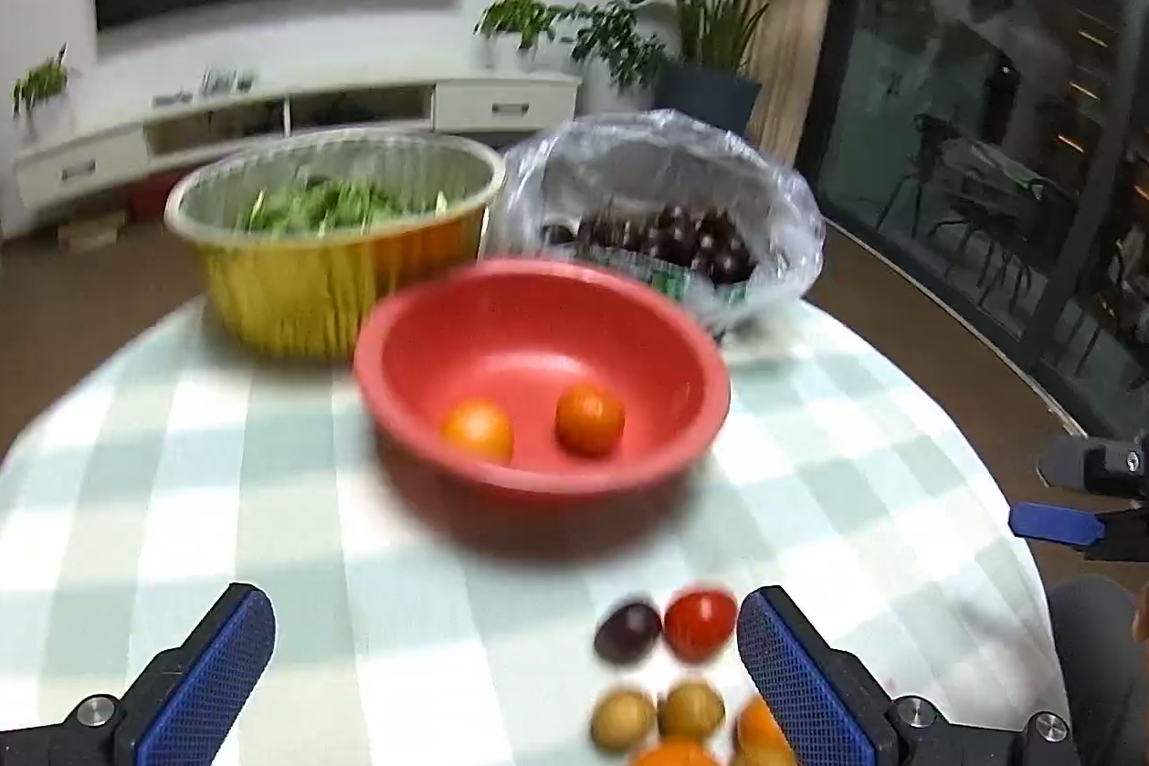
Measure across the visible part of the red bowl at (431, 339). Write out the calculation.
Actual span ~ 19.2 cm
Opposite edges: (359, 339), (723, 422)
Span in the image = sqrt((723 - 359)**2 + (422 - 339)**2) = 373 px
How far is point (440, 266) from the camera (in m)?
0.350
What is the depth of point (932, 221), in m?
1.935
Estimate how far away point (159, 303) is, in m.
1.292
